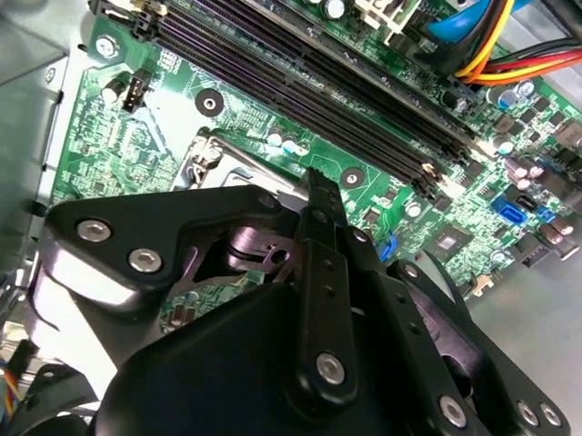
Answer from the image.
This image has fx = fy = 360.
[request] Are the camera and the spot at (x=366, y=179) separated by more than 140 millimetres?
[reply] Yes
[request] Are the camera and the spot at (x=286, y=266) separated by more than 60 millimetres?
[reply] Yes
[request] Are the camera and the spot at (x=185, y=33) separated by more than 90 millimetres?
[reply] Yes
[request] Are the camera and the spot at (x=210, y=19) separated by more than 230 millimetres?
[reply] No
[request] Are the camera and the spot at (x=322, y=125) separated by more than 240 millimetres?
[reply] No
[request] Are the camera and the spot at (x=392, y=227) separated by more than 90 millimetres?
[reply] Yes
